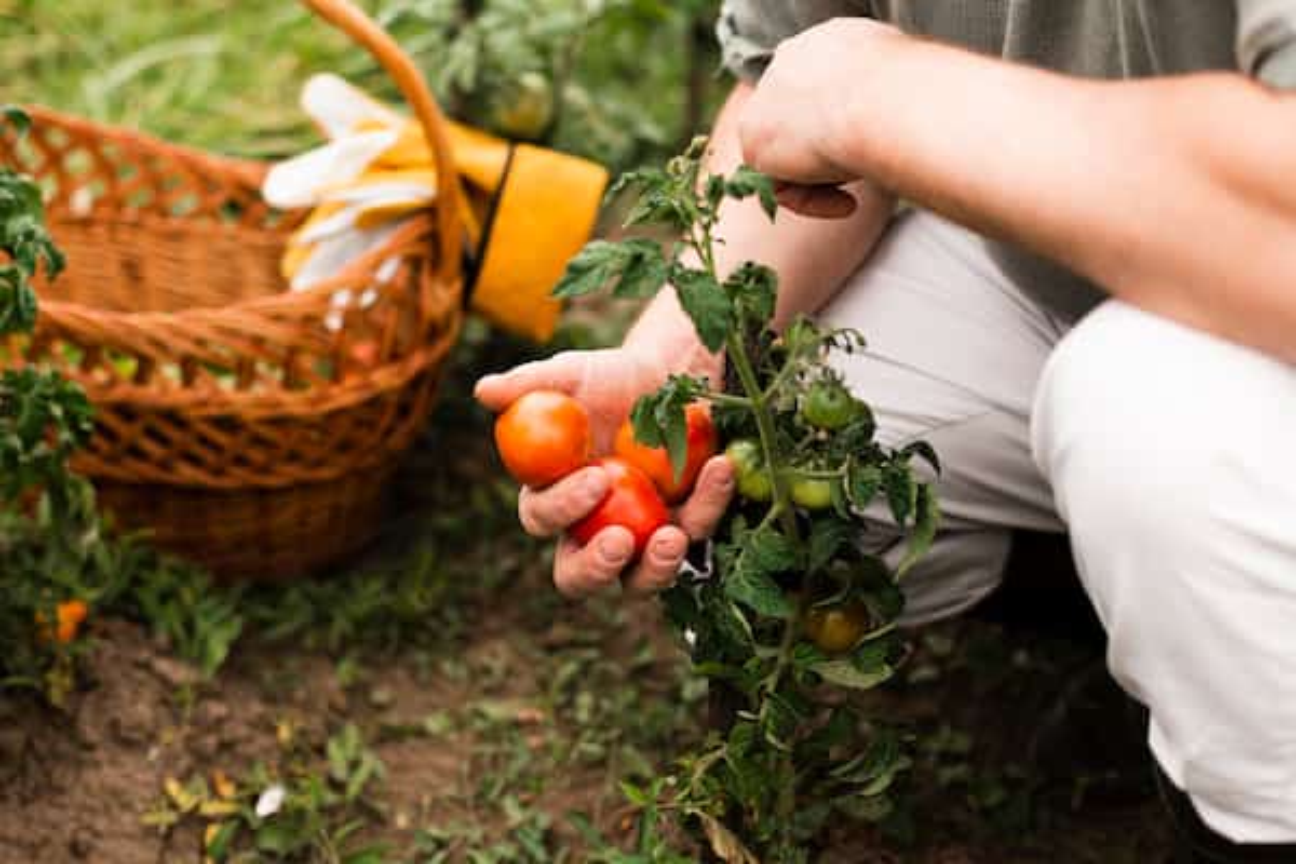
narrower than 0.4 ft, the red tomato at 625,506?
yes
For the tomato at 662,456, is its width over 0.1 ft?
yes
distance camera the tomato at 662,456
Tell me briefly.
4.3 ft.
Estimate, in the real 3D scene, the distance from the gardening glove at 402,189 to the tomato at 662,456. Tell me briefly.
Roughly 1.9 ft in a straight line.
